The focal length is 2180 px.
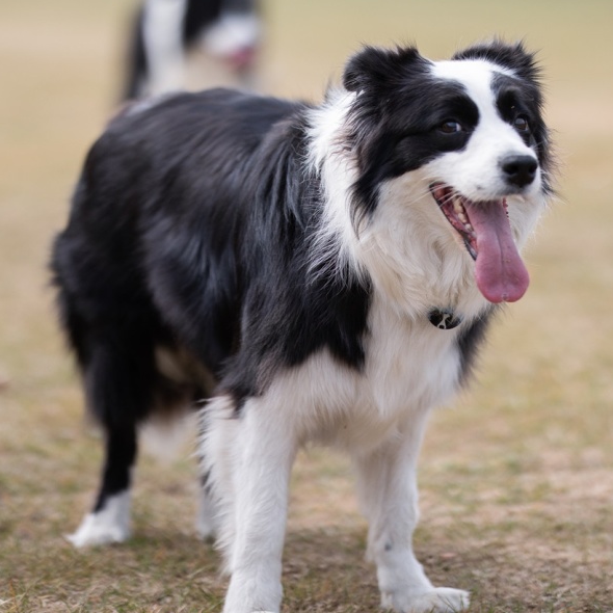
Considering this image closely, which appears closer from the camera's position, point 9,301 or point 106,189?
point 106,189

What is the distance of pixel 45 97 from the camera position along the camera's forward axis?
3848cm

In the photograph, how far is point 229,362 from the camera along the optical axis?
731cm

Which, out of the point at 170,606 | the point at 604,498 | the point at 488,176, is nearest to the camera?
the point at 488,176

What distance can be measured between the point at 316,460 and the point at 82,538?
2241 mm

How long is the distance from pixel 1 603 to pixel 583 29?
54.3 metres

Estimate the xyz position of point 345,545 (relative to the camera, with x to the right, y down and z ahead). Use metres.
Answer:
(0.15, 0.95, 8.64)

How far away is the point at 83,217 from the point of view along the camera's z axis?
8716 millimetres

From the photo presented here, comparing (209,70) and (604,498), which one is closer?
(604,498)

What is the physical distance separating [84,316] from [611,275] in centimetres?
916

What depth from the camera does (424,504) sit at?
949 centimetres

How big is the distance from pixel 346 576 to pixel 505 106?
224cm

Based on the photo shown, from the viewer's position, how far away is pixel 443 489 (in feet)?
32.2

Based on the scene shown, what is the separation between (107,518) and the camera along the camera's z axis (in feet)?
28.5

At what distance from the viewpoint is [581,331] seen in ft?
47.7

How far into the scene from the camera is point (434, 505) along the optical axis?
9466 mm

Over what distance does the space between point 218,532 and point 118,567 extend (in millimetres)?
767

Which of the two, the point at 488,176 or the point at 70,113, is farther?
the point at 70,113

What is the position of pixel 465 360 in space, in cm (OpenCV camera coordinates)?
(53, 18, 726)

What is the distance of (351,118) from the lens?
260 inches

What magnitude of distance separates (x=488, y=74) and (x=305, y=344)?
99 centimetres

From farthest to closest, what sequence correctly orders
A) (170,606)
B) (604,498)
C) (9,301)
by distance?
(9,301)
(604,498)
(170,606)

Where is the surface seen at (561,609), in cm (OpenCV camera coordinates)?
(85, 101, 728)
